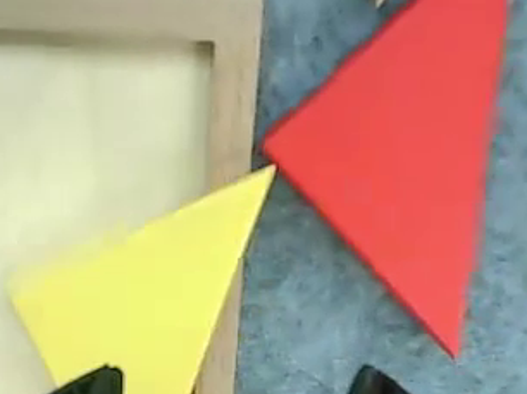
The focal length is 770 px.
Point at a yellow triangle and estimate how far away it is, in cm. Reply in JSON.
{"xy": [133, 305], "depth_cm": 17.7}
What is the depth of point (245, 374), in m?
0.197
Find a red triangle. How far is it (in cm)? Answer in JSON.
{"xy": [386, 145], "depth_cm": 16.9}
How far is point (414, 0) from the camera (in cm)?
16.5
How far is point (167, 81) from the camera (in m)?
0.171
